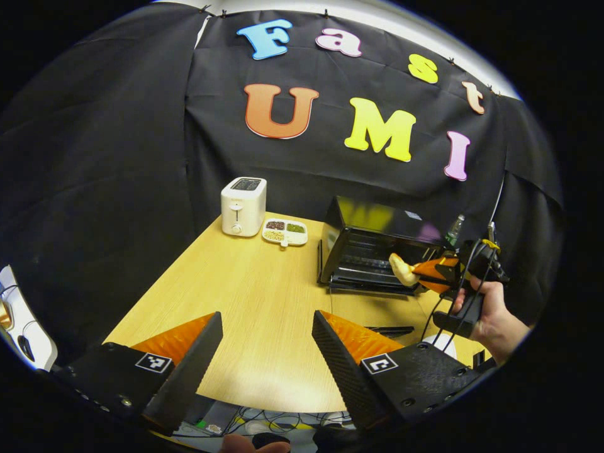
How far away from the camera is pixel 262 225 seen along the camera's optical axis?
68.9cm

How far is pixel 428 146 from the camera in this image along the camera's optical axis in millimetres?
740

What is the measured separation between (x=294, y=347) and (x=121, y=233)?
698 millimetres

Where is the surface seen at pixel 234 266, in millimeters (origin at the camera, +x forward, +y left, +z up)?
(482, 171, -116)

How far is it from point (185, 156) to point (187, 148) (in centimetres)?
4.1

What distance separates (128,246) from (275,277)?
58.9cm

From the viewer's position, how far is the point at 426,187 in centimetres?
81.8

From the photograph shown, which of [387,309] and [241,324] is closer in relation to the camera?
[241,324]

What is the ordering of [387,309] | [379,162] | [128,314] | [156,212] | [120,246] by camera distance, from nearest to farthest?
[128,314], [387,309], [120,246], [156,212], [379,162]

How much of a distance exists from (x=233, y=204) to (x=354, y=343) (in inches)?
20.18

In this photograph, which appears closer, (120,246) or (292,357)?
(292,357)

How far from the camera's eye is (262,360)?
27.2cm

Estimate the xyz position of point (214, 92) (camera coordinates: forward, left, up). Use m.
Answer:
(0.582, 0.324, 0.623)

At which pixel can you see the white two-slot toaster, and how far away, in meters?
(243, 197), 0.529 meters

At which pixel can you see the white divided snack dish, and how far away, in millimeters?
[285, 230], 667 millimeters

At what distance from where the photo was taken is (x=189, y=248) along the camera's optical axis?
50.3 centimetres

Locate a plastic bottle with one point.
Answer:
(455, 229)

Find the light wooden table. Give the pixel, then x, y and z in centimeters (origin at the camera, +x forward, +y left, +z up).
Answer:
(243, 315), at (35.5, 11.3, -20.4)

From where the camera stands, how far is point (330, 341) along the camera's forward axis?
10.6 centimetres

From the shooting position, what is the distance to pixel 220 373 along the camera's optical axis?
22.6cm

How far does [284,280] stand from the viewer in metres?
0.47

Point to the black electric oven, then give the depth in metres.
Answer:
[375, 251], 0.562 metres
